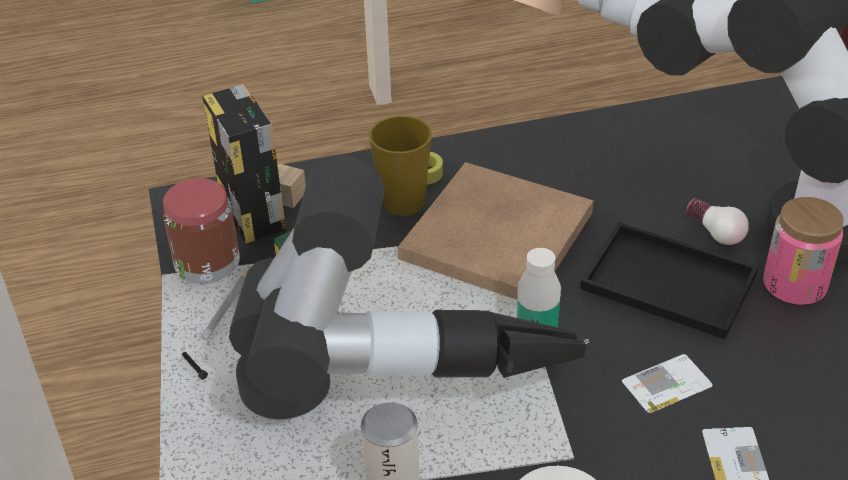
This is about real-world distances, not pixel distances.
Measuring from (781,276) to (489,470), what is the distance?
42.6cm

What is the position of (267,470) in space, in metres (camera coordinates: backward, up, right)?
(-1.224, -0.238, -0.162)

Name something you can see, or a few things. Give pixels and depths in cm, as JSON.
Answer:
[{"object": "bulb", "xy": [720, 221], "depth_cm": 144.5}]

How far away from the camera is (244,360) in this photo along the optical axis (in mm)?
1293

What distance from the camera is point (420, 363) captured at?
1.151 meters

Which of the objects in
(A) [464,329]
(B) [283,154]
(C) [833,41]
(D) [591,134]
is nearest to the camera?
(A) [464,329]

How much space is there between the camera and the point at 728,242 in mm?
1452

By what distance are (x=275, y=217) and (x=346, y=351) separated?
0.400 metres

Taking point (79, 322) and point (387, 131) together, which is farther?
point (79, 322)

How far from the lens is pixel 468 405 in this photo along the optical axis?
4.210 feet

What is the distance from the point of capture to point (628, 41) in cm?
340.5

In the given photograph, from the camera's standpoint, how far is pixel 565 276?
143.6 centimetres

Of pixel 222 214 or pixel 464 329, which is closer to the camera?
pixel 464 329

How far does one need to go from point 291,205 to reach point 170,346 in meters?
0.275

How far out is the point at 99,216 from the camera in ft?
9.415

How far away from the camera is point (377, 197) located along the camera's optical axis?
113.2cm

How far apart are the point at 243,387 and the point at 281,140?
1.874 metres

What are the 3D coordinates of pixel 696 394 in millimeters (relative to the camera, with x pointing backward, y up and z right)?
(-1291, -169, 297)
